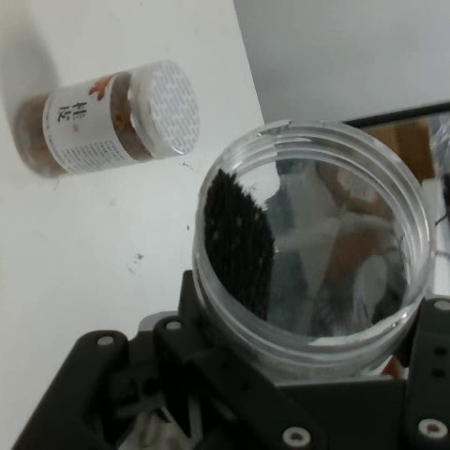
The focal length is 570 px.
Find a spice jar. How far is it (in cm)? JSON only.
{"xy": [133, 116], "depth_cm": 36.1}
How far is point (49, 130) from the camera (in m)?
0.392
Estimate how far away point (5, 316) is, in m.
0.386
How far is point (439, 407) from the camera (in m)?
0.102
